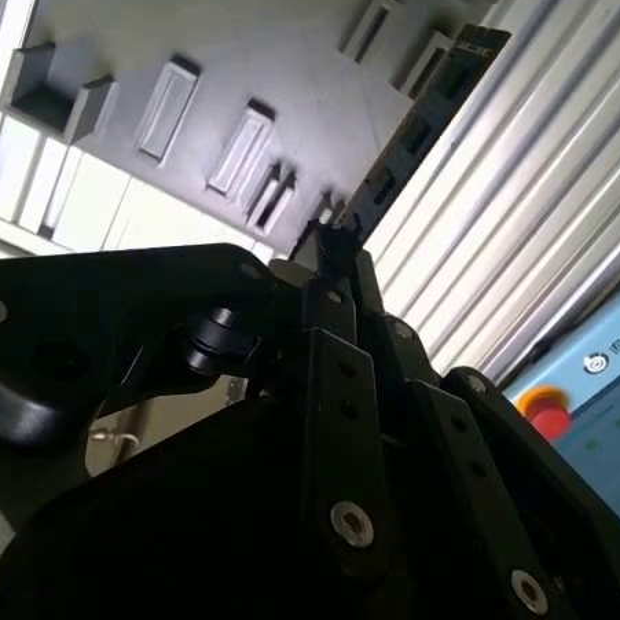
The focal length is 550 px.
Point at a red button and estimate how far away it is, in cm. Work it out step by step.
Pixel: (546, 414)
Endpoints: (533, 401), (564, 432)
Size in pixels = sqrt((564 - 533)**2 + (432 - 401)**2) = 44 px
True size ~ 3.0 cm
Distance = focal length * true size / size in pixels = 550 * 3.0 / 44 = 37.5 cm
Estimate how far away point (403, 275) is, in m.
0.373
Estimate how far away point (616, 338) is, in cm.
36.2
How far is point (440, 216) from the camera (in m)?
0.353
